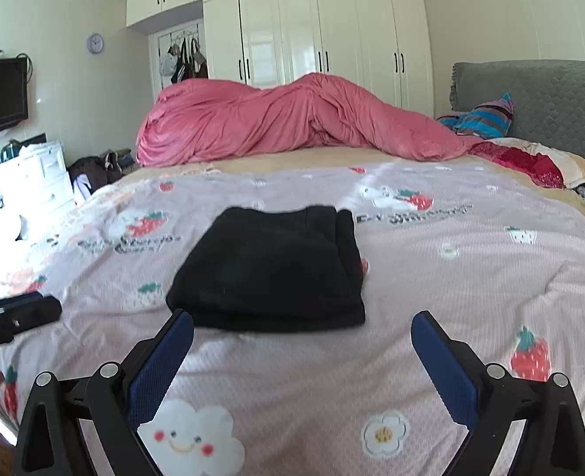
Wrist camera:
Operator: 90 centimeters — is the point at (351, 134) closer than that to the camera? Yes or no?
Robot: No.
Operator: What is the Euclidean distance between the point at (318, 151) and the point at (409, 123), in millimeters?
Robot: I get 437 millimeters.
